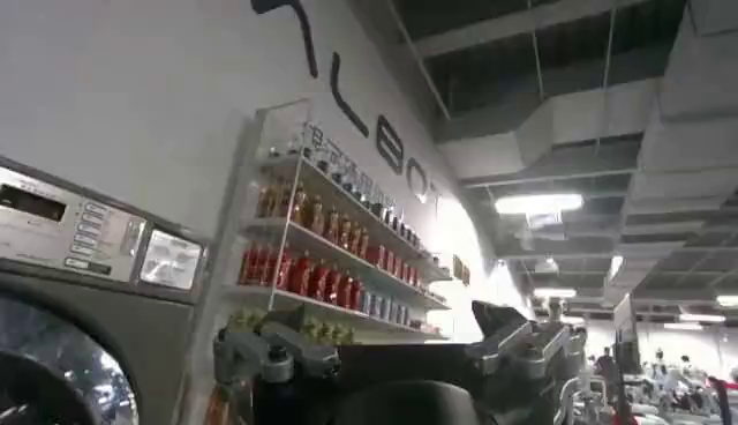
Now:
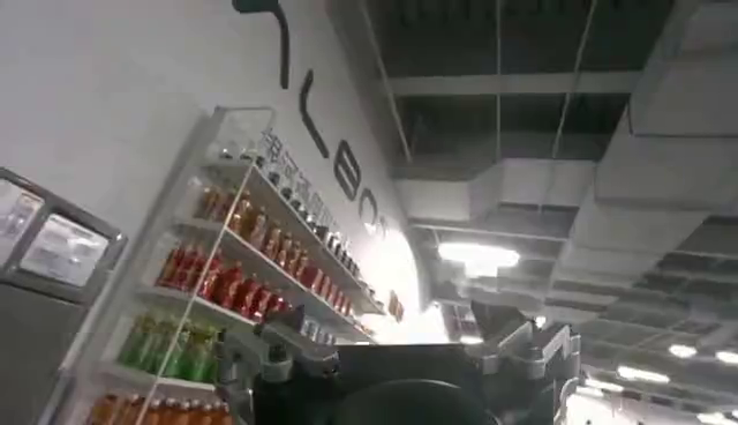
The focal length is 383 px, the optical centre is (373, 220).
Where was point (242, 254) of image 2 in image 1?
[308, 243]
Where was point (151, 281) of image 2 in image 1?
[233, 281]
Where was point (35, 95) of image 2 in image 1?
[106, 135]
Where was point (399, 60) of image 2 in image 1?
[420, 21]
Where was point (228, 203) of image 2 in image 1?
[286, 198]
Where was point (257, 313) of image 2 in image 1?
[332, 295]
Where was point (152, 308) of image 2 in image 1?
[240, 305]
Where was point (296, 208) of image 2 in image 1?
[349, 190]
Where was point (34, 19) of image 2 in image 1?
[91, 67]
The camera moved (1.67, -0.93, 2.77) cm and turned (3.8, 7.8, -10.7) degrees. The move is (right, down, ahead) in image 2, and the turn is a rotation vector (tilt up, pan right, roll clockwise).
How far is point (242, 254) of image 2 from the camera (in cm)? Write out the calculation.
Same point in image 1: (308, 243)
Lens distortion: small
Without the rotation = (308, 243) rotated by (-3.8, -7.8, 10.7) degrees = (247, 252)
Disparity in x = 247 - 242 = 5 px, too small to triangulate
Depth ≈ 189.6 cm
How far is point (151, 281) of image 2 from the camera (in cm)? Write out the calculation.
Same point in image 1: (233, 281)
Lens distortion: small
Without the rotation = (233, 281) rotated by (-3.8, -7.8, 10.7) degrees = (156, 278)
Disparity in x = 156 - 151 = 5 px, too small to triangulate
Depth ≈ 165.4 cm
